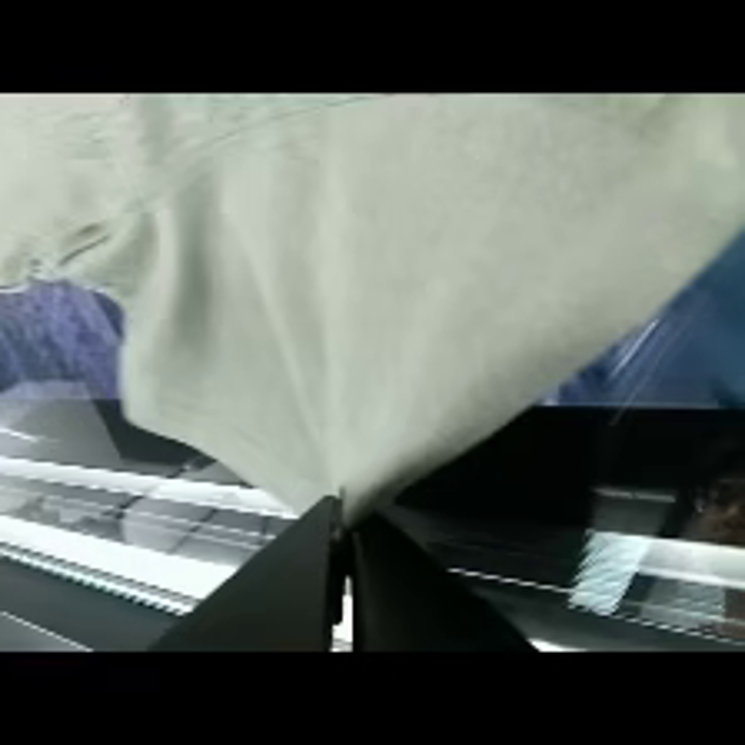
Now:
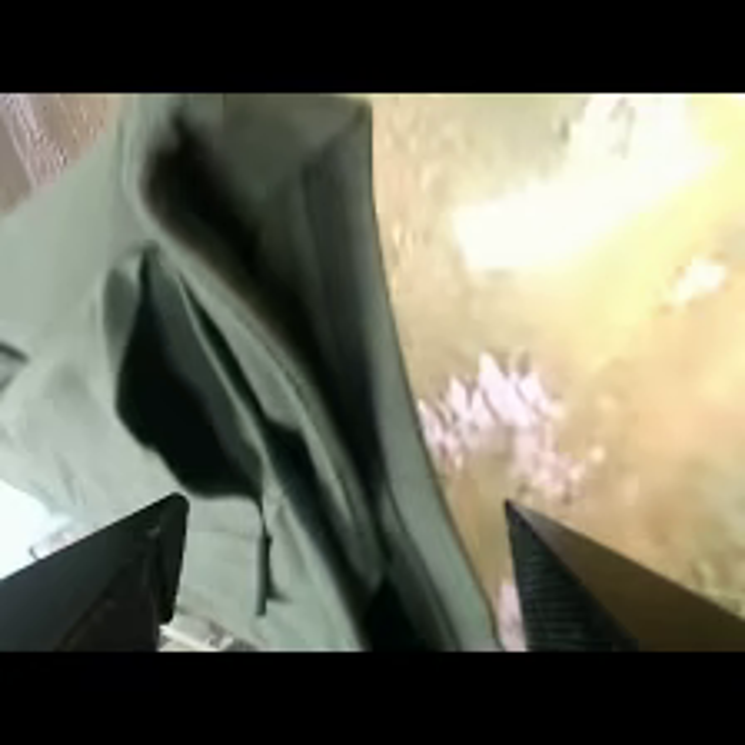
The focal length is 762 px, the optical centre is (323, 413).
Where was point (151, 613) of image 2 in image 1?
on the gripper
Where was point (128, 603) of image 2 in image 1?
on the gripper
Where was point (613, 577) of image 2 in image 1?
on the gripper
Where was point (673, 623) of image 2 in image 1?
on the gripper
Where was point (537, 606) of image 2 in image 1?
on the gripper
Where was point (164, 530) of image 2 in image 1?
on the gripper
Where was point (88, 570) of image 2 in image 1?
on the gripper
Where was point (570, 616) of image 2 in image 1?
on the gripper
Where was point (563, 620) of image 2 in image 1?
on the gripper
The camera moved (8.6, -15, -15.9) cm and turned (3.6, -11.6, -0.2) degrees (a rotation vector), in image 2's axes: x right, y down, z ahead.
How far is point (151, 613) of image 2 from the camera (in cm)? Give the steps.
Same point in image 1: it moves with the camera, so can't triangulate
Depth by eye: about 14.6 cm
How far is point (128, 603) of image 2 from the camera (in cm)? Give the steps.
Same point in image 1: it moves with the camera, so can't triangulate
Depth by eye: about 13.4 cm
